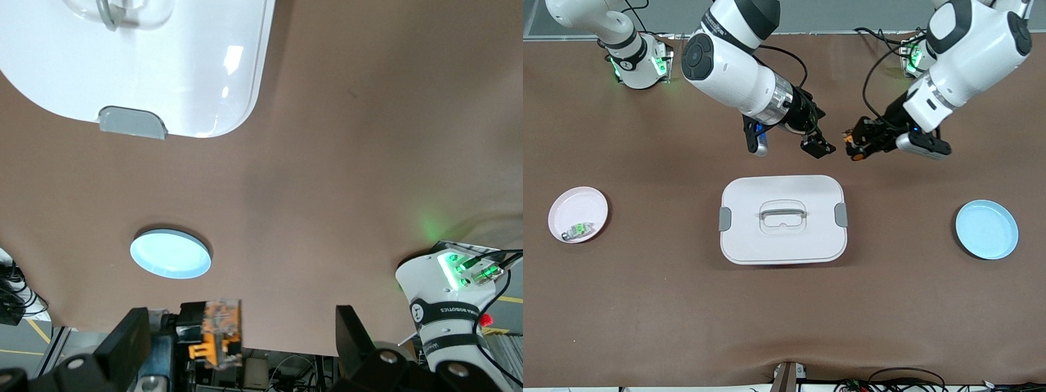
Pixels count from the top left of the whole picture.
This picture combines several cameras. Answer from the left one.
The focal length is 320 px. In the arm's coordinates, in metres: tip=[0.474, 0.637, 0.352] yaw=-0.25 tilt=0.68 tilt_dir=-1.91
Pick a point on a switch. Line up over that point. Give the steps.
Switch: at (216, 328)
Going straight down, the gripper lands at: (271, 51)
Gap right in the image: about -0.017 m
Gap up in the image: about -0.030 m
Image right, in the arm's axes = (cos(yaw), sin(yaw)) = (cos(-0.25), sin(-0.25)) = (0.969, -0.247)
Image up, in the arm's axes = (-sin(yaw), cos(yaw)) = (0.247, 0.969)
Move = gap right * image right + gap up * image up = -0.017 * (0.969, -0.247) + (-0.030) * (0.247, 0.969) = (-0.024, -0.025) m
Target = tip + move = (0.474, 0.637) + (-0.024, -0.025) = (0.450, 0.612) m
Length of the move = sqrt((-0.024)^2 + (-0.025)^2) = 0.035 m
Lined up to begin with (within 0.02 m)? 0.035 >= 0.02, so no
